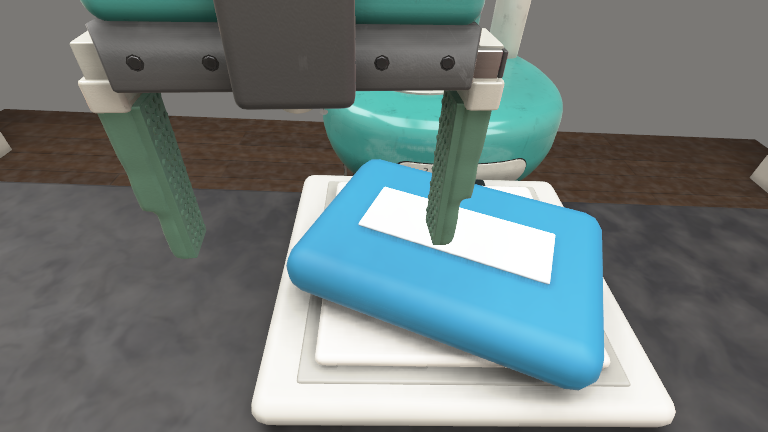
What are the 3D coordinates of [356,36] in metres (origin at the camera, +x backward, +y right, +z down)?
(-0.116, -0.008, -0.052)

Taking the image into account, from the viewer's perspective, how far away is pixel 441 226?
188 mm

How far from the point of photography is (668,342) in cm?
36.6

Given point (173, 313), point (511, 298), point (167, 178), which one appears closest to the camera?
point (167, 178)

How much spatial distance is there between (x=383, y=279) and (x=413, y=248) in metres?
0.041

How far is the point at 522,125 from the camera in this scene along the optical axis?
500mm

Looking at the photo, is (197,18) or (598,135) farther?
(598,135)

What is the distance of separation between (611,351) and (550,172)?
5.718 ft

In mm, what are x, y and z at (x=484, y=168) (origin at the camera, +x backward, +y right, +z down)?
(-514, 130, -62)

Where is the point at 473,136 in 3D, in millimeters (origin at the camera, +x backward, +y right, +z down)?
(-157, 35, -31)

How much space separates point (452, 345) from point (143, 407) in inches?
9.44

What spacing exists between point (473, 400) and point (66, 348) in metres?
0.338

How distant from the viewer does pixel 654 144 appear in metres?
2.176

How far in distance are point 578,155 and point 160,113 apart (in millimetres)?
2208

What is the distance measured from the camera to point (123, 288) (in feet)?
1.267

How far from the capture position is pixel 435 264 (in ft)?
1.026

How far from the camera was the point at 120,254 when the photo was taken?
41.9 cm

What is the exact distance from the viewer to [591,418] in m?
0.290

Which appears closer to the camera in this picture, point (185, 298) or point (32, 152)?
point (185, 298)

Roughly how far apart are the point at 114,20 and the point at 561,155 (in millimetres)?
2189

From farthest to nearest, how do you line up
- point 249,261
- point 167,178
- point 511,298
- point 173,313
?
point 249,261
point 173,313
point 511,298
point 167,178

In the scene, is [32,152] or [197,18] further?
[32,152]

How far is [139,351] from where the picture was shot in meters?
0.337
